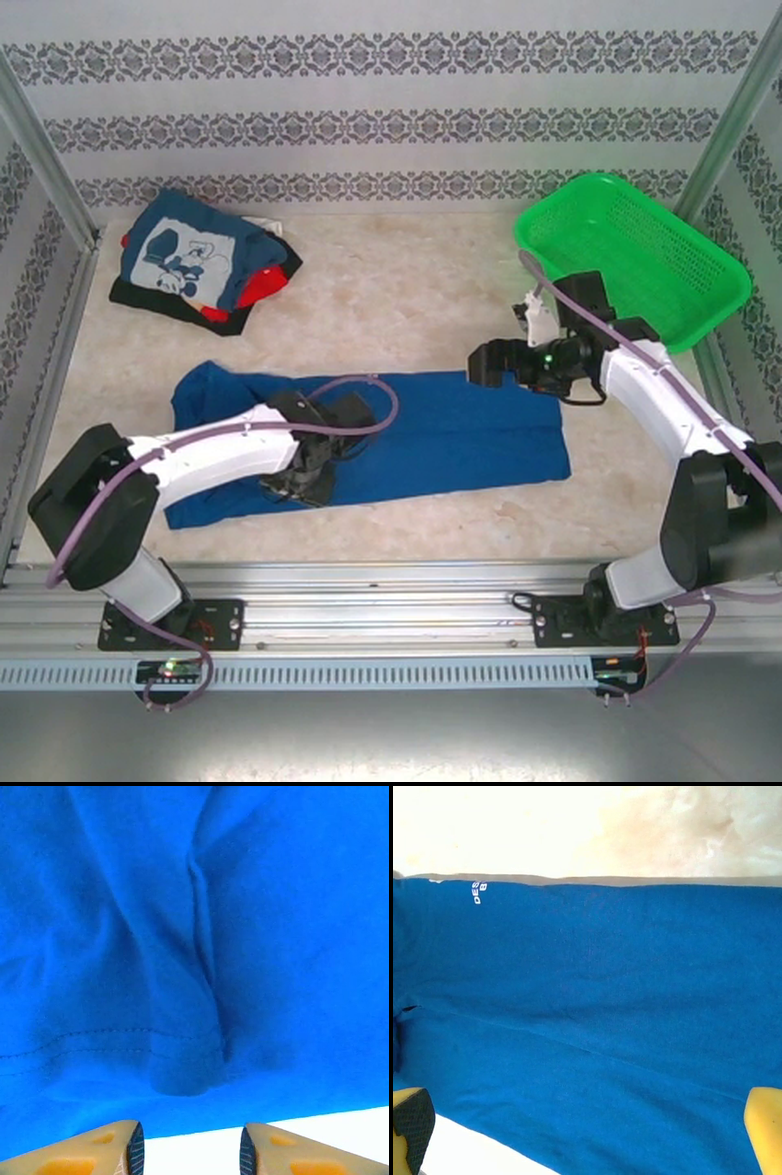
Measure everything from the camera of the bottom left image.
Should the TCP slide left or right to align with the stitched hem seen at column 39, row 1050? left
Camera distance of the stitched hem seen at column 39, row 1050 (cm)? 11
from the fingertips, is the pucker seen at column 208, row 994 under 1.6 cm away no
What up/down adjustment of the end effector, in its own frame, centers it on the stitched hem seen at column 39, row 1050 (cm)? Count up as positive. 1
